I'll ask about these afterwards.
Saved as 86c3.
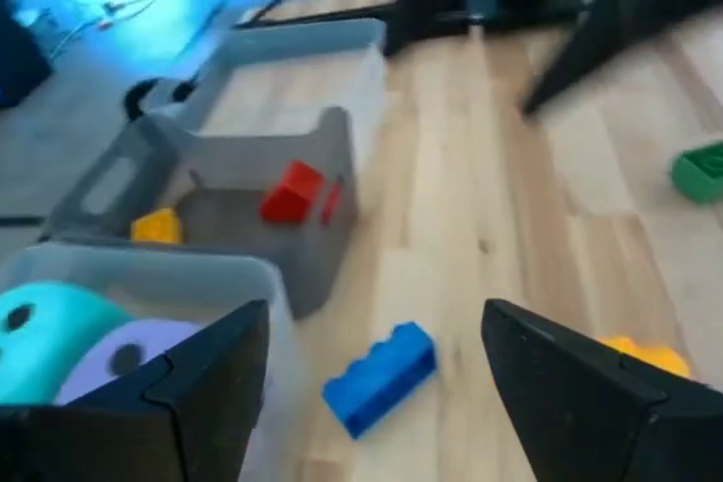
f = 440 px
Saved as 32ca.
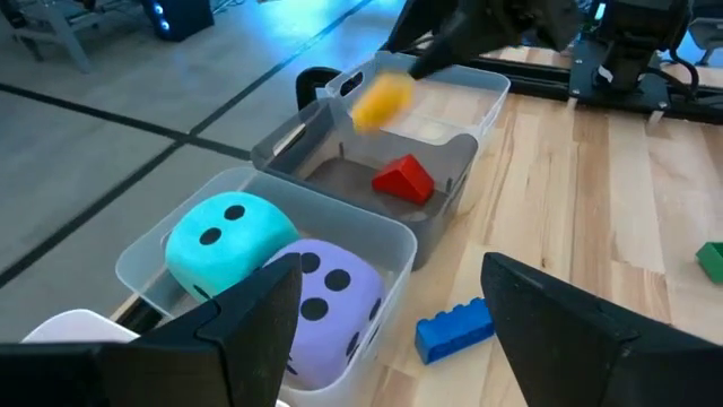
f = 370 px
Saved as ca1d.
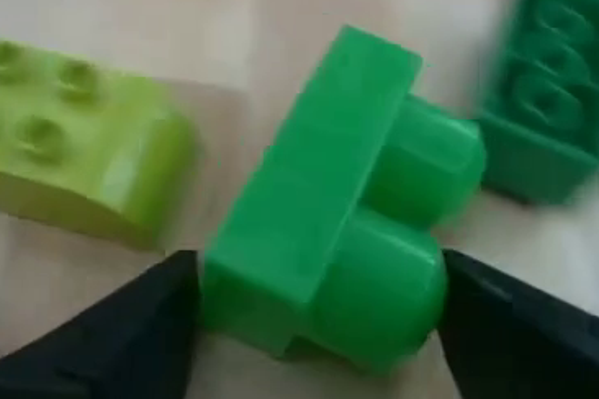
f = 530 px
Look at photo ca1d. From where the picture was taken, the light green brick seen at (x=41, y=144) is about 10.1 centimetres away.
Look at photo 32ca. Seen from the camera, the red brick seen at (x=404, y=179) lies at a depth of 39.4 centimetres.
